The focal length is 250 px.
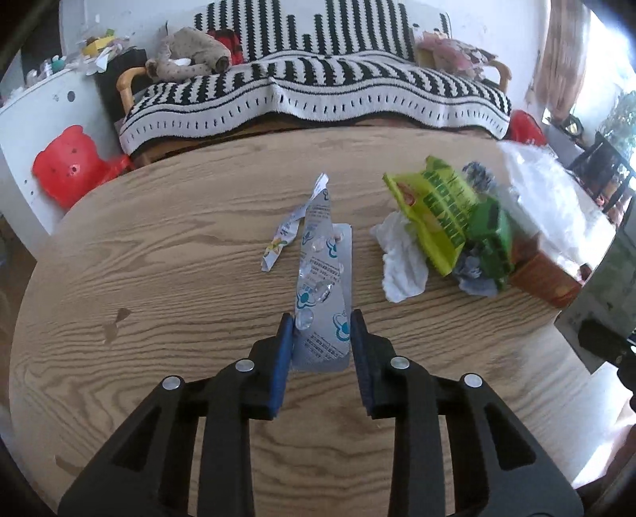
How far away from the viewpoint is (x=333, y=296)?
0.406 ft

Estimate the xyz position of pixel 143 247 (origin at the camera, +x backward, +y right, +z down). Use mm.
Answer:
(-207, -183, -10)

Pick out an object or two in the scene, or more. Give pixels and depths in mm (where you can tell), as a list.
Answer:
- yellow-green snack bag (433,206): 147 mm
- silver blister pack (322,278): 130 mm
- white tissue (401,262): 164 mm
- wooden table (159,286): 179 mm
- red bear-shaped stool (63,167)
- thin wrapper (286,234): 205 mm

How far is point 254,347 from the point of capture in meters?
0.095

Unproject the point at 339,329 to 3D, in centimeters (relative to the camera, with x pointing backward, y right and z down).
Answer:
(-11.6, 1.0, 3.6)

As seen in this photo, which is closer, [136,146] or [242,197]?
[242,197]

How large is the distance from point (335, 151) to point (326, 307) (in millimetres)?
244

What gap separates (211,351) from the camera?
148 mm

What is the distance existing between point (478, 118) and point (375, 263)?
1.002 metres

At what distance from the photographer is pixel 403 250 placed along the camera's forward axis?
16.4cm

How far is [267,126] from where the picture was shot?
722 millimetres

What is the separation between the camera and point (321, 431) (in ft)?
0.387

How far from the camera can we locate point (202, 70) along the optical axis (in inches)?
25.97

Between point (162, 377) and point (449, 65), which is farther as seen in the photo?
point (449, 65)

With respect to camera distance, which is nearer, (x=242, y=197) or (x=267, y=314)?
(x=267, y=314)

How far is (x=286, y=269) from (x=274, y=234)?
3.9 centimetres

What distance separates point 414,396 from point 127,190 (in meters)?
0.416

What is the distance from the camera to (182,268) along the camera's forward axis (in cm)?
19.1
